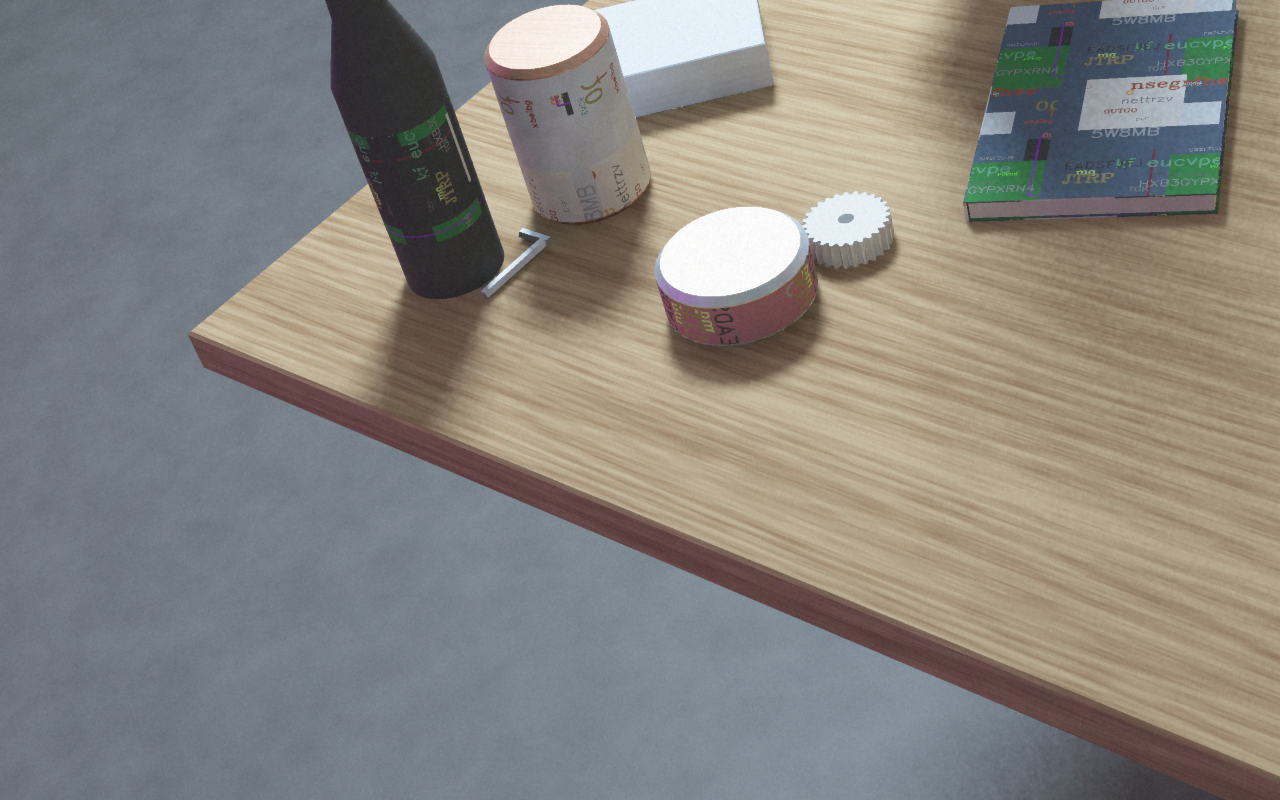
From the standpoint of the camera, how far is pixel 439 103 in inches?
45.35

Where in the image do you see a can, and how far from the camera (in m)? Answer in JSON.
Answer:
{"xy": [568, 113], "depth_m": 1.186}

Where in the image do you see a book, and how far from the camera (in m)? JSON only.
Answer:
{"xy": [1106, 111], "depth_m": 1.177}

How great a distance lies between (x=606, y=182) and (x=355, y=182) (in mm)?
1502

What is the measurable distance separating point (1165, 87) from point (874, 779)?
774 millimetres

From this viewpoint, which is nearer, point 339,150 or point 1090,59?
point 1090,59

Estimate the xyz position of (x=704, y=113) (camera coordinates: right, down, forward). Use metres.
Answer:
(0.040, -0.178, 1.300)

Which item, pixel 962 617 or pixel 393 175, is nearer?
pixel 962 617

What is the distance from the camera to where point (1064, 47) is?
1.235 m

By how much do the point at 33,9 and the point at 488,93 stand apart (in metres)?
2.125

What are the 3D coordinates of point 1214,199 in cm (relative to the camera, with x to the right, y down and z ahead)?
(30.3, -10.6, 110.7)

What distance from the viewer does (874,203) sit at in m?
1.161

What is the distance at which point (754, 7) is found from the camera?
131.9cm

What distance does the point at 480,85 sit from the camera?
2781 millimetres

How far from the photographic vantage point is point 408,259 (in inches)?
47.50

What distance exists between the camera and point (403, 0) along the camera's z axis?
301.2 cm

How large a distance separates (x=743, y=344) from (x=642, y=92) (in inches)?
9.89

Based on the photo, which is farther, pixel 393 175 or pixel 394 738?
pixel 394 738

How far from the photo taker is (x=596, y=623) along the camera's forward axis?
198.3cm
